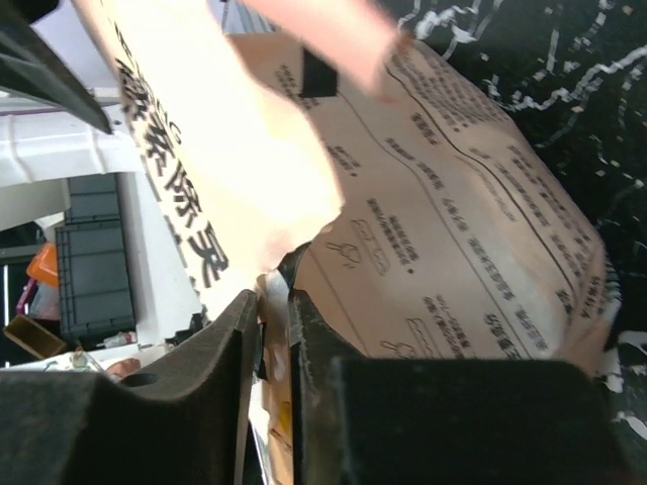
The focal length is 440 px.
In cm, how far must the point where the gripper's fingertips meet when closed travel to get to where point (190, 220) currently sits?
4.4

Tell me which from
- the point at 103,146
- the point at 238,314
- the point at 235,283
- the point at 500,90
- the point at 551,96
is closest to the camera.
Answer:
the point at 238,314

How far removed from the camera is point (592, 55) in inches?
7.68

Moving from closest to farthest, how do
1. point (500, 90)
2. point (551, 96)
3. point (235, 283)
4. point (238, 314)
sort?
point (238, 314) < point (235, 283) < point (551, 96) < point (500, 90)

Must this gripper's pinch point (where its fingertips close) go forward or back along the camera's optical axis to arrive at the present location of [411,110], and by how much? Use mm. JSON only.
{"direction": "forward", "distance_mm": 43}

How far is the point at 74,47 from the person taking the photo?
2.042 ft

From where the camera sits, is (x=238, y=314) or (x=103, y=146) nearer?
(x=238, y=314)

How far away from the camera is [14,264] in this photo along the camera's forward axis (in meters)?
2.46

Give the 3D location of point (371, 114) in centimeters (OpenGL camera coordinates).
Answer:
(2.0, 5.5, -19.0)

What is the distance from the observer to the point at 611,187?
0.639 feet

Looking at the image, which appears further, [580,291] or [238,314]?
[580,291]

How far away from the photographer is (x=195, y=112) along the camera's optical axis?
5.69 inches

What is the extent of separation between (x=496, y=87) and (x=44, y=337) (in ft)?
8.05

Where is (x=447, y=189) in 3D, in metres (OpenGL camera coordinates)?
(0.046, 0.020, -0.168)

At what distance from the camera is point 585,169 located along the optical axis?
20.4cm

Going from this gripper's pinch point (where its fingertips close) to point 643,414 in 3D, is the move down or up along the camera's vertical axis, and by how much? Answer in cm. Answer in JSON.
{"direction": "down", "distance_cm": 5.4}

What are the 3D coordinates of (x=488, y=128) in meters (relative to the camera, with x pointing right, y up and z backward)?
(0.068, 0.047, -0.188)

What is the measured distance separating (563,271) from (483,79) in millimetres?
137

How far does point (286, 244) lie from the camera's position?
0.433ft

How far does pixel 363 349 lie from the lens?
14.5cm

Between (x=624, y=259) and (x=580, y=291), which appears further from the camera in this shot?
(x=624, y=259)

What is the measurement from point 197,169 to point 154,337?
2.31 metres

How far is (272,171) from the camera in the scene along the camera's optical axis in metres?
0.13

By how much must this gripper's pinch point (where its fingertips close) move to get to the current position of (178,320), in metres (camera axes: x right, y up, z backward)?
(-0.769, -0.404, -2.167)

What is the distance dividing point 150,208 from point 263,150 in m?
2.59

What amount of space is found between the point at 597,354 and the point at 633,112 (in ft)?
0.33

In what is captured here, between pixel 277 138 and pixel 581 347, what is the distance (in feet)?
0.45
